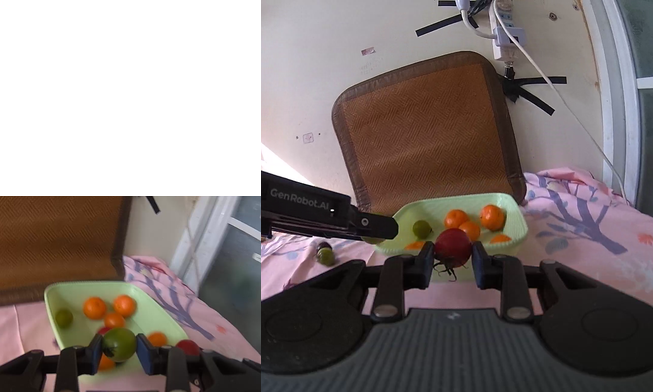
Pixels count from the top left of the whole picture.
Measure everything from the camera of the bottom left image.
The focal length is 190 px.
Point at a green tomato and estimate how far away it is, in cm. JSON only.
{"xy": [120, 344], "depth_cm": 14.3}
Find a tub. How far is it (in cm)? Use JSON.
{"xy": [148, 315], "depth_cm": 31.9}
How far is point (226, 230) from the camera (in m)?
0.493
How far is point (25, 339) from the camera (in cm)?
23.2
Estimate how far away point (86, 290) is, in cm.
31.1
